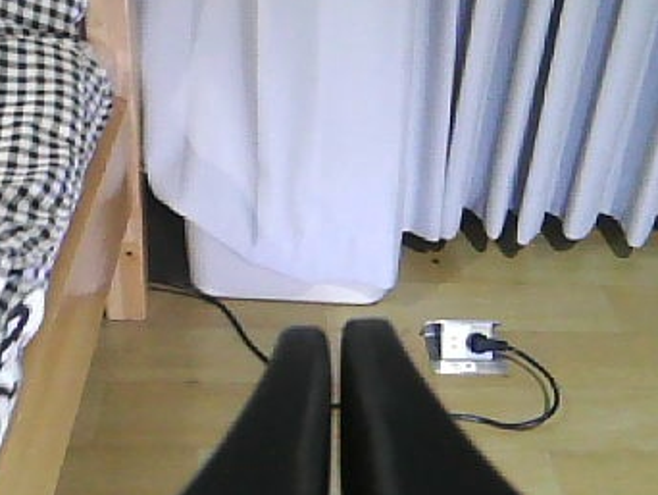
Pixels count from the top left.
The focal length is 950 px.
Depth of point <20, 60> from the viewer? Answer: Looks like 106.0 centimetres.
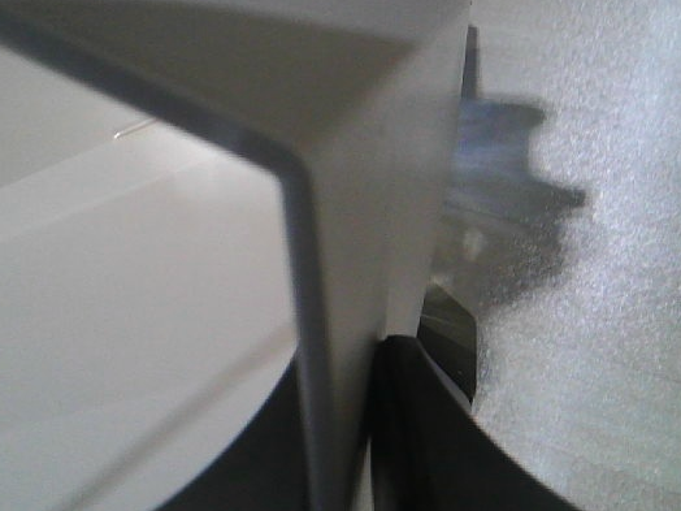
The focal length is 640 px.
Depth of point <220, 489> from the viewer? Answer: Looks like 7.1 centimetres.
